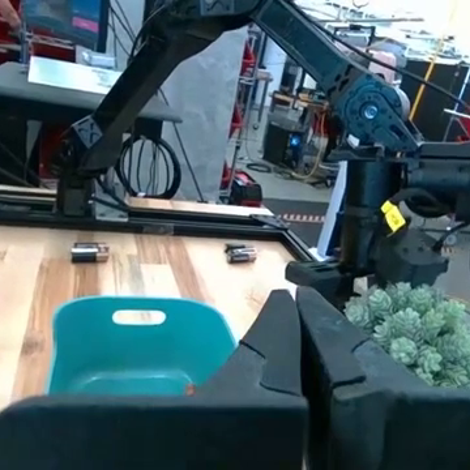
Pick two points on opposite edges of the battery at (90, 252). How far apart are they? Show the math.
True span ≈ 5.0 cm
Edge pixels: (71, 252), (109, 252)
Apparent span = 109 - 71 = 38 px
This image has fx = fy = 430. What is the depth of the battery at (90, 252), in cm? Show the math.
Depth = focal length · true span / apparent span = 430 · 5.0 / 38 = 56.6 cm
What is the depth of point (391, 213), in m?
0.423
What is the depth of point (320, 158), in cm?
501.2
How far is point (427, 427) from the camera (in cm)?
3.7
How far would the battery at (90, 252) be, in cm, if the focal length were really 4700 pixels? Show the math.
Depth = focal length · true span / apparent span = 4700 · 5.0 / 38 = 618.4 cm
